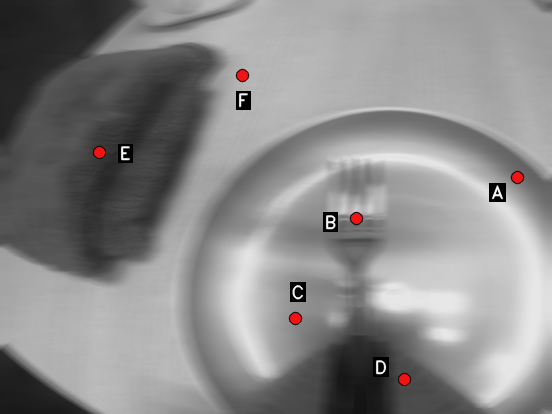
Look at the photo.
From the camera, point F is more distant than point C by 92 millimeters.
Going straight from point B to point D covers 92 millimeters.
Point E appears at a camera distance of 149 millimeters.
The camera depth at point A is 136 millimeters.
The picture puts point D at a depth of 96 millimeters.
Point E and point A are 221 millimeters apart.
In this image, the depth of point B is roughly 159 millimeters.
